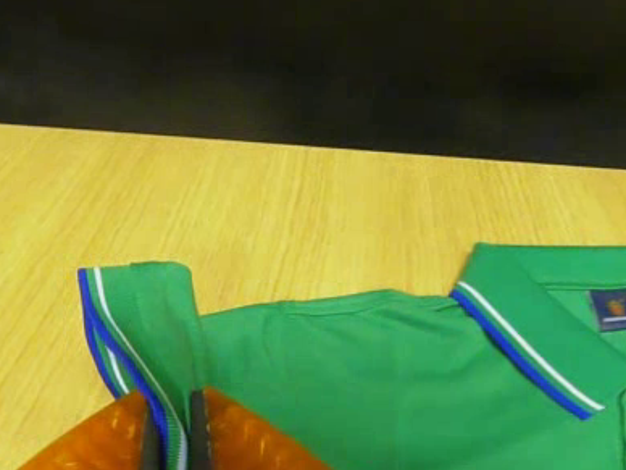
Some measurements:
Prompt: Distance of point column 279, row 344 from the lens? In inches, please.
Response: 8.2 in

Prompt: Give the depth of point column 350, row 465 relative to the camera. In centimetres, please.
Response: 16.3 cm

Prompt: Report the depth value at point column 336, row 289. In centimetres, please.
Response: 23.7 cm

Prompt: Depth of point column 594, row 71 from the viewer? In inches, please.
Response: 11.4 in

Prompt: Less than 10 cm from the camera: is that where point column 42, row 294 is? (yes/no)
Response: no

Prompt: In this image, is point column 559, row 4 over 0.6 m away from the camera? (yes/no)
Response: no

